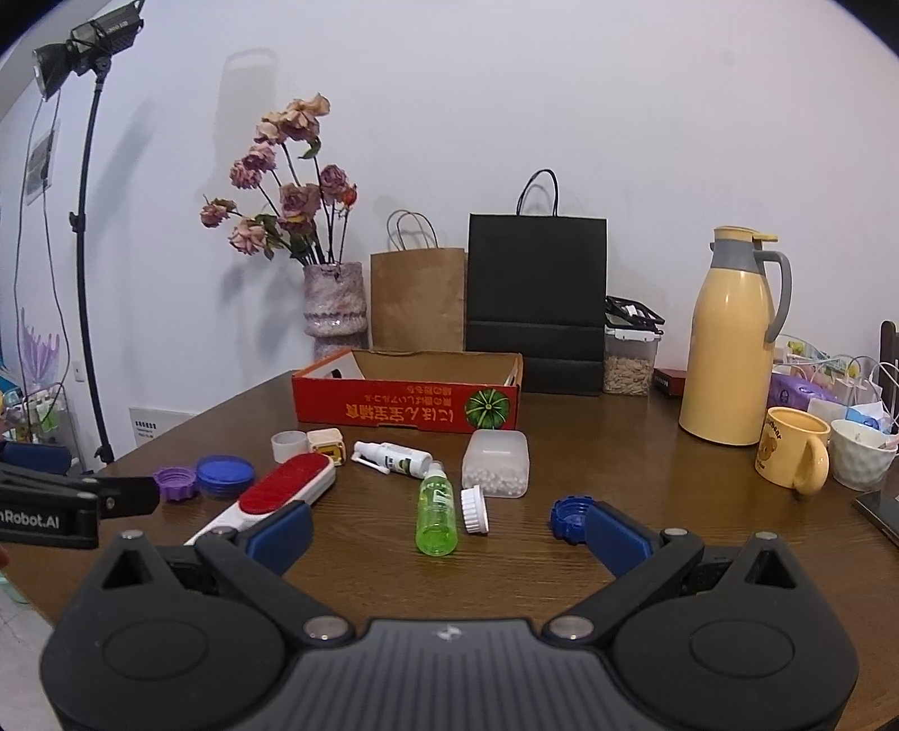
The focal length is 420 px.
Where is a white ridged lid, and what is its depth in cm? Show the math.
Position in the image: (472, 498)
Endpoints: (470, 488), (478, 533)
Size in the image = √((478 − 470)² + (533 − 488)²) = 46 px
True size ≈ 3.7 cm
Depth = focal length × true size ÷ size in the image = 420 × 3.7 ÷ 46 = 33.8 cm
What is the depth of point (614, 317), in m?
0.707
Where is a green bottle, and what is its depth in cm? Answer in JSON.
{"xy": [435, 526], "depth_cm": 30.7}
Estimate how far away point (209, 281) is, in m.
0.947
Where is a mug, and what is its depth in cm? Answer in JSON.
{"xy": [791, 457], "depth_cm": 36.7}
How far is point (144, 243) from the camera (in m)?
0.950
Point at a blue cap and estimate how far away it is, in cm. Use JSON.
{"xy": [566, 516], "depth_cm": 33.2}
